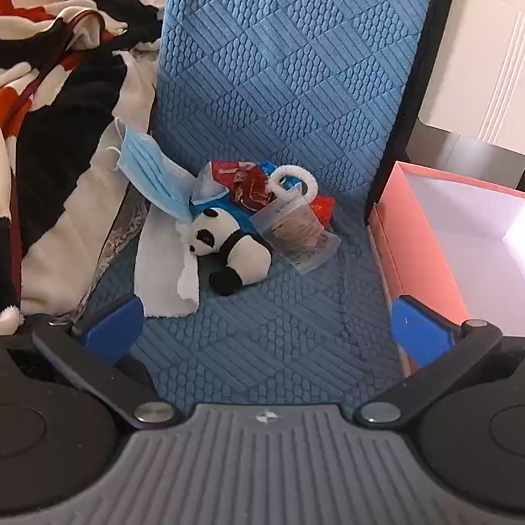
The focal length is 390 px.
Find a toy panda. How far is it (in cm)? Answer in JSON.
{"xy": [244, 253], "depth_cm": 46.5}
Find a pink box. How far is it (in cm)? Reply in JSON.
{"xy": [469, 246], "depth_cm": 60.1}
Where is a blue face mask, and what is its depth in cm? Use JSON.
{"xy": [159, 180], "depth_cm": 50.2}
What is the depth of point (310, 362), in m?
0.406
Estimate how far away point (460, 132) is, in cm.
55.3
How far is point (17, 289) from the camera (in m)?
0.210
